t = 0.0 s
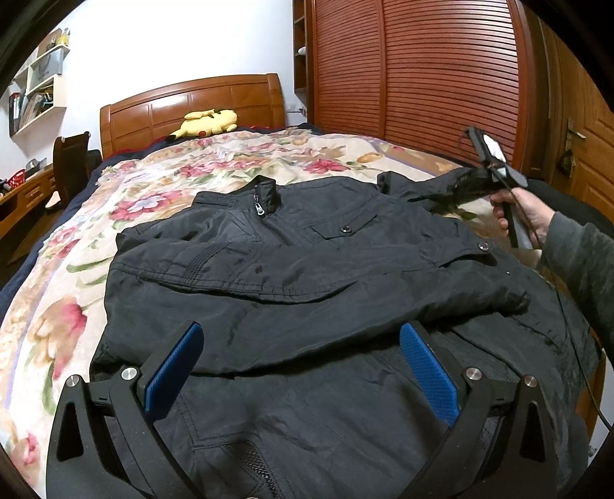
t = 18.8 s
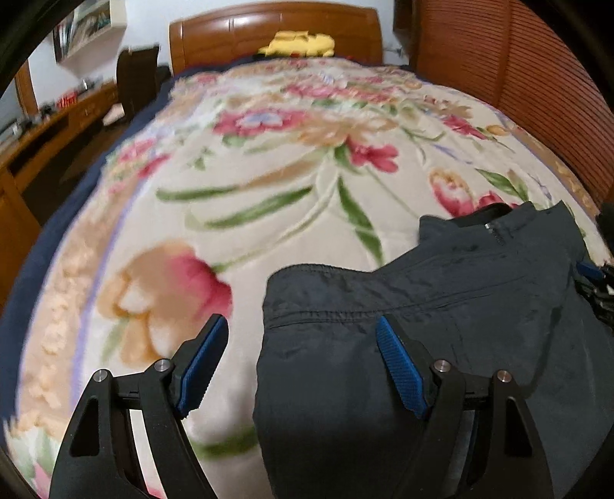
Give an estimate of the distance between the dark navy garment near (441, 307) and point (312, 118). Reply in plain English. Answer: The distance is about 419 millimeters.
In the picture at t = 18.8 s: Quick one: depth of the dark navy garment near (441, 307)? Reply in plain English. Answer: 145 millimeters or so.
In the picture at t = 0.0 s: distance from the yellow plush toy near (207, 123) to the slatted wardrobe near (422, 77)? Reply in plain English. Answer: I get 1229 millimeters.
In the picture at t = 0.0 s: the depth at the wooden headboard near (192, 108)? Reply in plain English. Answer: Approximately 1276 millimeters.
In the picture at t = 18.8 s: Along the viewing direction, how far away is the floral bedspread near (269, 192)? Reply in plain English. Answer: 257 millimeters.
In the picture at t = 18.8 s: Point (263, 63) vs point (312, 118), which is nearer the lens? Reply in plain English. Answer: Looks like point (312, 118).
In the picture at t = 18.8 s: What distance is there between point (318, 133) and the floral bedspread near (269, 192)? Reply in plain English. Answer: Best guess: 182 millimeters.
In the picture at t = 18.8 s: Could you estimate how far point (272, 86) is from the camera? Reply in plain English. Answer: Point (272, 86) sits about 637 millimeters away.
